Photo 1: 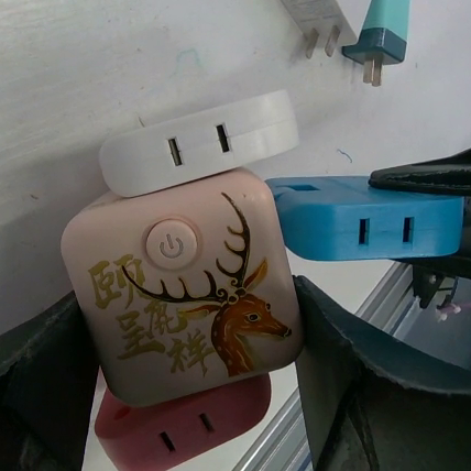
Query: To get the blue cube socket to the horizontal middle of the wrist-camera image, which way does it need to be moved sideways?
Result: left
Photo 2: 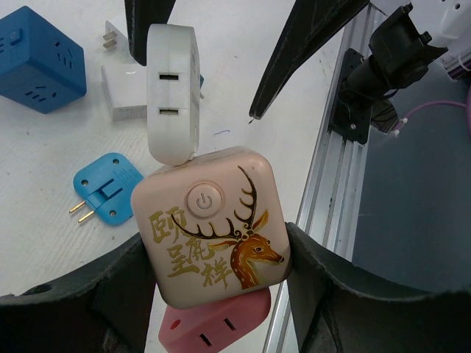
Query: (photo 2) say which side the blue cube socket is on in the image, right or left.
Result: left
